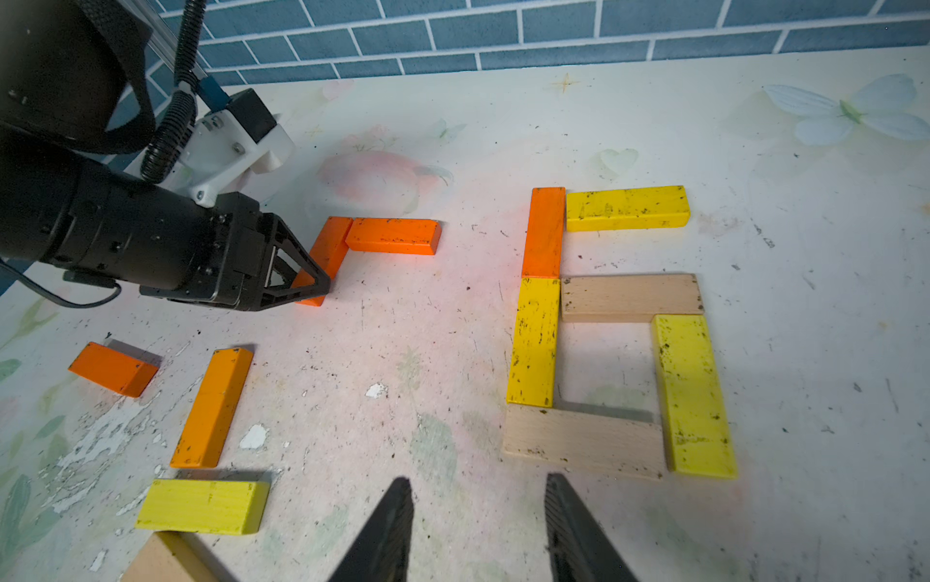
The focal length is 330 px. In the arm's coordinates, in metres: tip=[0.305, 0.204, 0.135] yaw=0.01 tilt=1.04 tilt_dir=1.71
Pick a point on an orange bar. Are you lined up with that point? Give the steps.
Orange bar: at (124, 374)
Going straight down, the gripper lands at: (515, 505)
Gap right in the picture ≈ -0.346 m
Gap up in the picture ≈ 0.094 m
Picture right, in the arm's axes = (cos(yaw), sin(yaw)) = (cos(0.01), sin(0.01)) = (1.000, 0.010)
Picture up, in the arm's axes = (-sin(yaw), cos(yaw)) = (-0.010, 1.000)
Move = gap right × picture right + gap up × picture up = -0.346 × (1.000, 0.010) + 0.094 × (-0.010, 1.000) = (-0.347, 0.091) m
Target = tip + move = (0.305, 0.204) + (-0.347, 0.091) = (-0.042, 0.295) m
Length of the move = √((-0.347)² + 0.091²) = 0.359 m
Lined up (within 0.02 m)? 0.359 ≥ 0.02, so no
